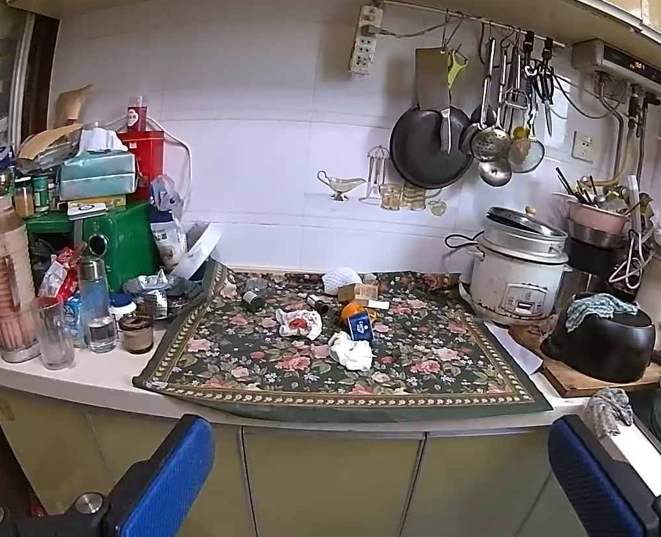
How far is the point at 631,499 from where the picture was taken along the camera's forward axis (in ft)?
0.191

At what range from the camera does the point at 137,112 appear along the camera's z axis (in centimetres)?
95.7

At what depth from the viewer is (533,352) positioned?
0.813 m

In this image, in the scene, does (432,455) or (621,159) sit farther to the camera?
(621,159)

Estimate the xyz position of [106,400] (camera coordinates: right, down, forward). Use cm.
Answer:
(-42.4, 22.9, 63.5)

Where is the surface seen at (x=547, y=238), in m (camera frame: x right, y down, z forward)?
(0.522, -0.082, 0.875)

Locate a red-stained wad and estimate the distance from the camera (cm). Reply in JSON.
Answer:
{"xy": [298, 323], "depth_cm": 84.5}

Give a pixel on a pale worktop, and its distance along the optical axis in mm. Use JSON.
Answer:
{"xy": [53, 379], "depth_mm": 627}

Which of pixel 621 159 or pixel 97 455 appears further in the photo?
pixel 621 159

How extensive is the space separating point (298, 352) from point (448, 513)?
1.669 feet

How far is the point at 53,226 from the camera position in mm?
774

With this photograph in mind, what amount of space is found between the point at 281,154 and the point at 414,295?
1.810 feet

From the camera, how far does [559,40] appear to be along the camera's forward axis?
0.911 metres

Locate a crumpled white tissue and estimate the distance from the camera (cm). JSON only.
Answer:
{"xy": [352, 352], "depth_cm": 78.8}

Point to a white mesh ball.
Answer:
[341,277]

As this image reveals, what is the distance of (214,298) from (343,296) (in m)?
0.338

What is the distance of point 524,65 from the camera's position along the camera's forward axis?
0.895 m

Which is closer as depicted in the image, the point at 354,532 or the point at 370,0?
the point at 354,532

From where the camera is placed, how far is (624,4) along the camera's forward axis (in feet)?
2.002

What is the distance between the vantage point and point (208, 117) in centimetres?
103.3

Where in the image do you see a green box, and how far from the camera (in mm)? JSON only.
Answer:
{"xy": [115, 243], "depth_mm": 819}

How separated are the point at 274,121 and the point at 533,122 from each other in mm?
712
